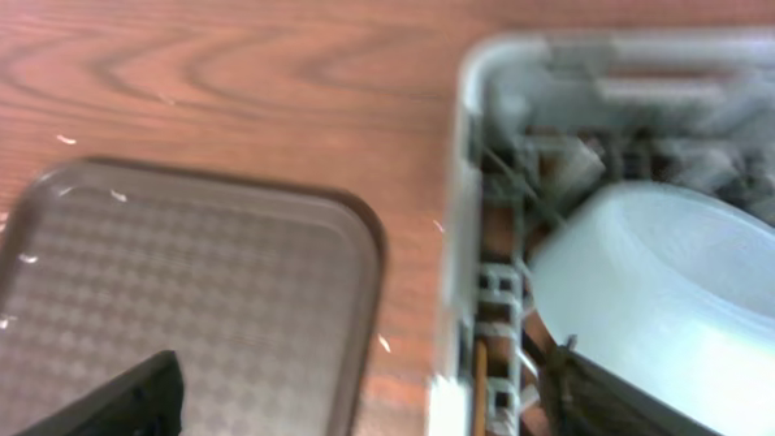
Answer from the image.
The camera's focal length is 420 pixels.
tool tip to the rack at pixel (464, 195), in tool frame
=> 5 centimetres right, 1 centimetre up and 11 centimetres forward.
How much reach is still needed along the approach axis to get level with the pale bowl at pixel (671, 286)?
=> 6 centimetres or so.
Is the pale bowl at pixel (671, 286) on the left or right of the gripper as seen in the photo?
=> Easy: right.
